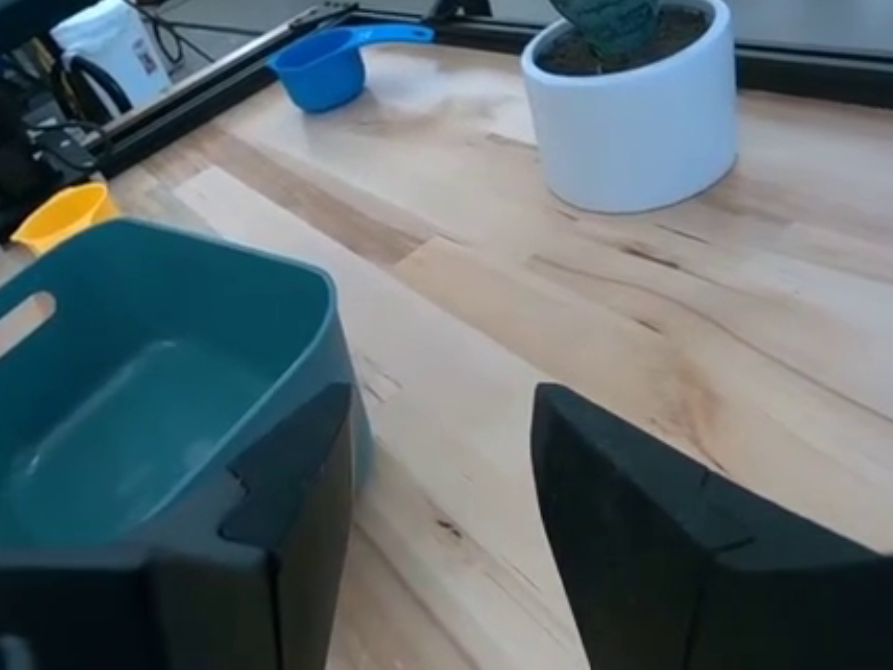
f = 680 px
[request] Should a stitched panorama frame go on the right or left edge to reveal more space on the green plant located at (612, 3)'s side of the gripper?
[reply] right
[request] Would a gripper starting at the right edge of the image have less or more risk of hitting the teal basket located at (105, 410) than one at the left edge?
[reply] less
